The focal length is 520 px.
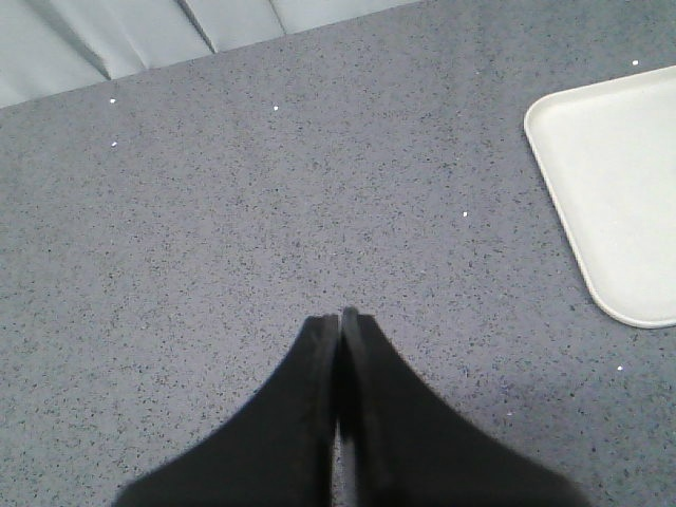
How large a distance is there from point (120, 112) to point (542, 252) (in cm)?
48.8

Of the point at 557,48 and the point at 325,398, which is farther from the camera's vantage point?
the point at 557,48

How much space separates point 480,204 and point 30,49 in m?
0.544

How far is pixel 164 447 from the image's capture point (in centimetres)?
37.8

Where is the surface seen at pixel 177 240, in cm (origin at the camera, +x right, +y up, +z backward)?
(-15.0, -1.0, -48.3)

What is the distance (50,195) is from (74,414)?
256 mm

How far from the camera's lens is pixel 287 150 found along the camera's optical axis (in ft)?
1.686

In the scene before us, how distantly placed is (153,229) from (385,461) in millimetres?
471

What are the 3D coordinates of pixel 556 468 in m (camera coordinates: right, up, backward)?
(0.130, -0.143, -0.313)

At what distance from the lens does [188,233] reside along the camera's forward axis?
484mm

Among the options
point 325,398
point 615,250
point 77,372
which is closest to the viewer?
point 325,398

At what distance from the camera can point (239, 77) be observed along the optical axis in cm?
59.4

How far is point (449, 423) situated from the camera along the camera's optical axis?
0.074 metres

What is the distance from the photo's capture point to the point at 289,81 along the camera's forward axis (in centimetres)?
57.0

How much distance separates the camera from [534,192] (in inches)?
16.57

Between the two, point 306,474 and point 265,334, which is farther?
point 265,334

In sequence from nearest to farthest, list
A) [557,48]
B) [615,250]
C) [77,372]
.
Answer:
[615,250], [77,372], [557,48]

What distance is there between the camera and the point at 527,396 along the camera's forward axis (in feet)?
1.113

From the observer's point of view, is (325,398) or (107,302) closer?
(325,398)

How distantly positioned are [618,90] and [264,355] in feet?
1.222

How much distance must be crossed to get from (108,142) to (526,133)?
44.3 cm

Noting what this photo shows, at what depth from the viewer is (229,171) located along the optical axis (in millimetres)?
517

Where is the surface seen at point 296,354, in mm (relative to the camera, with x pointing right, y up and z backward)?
(-8, -24, -100)
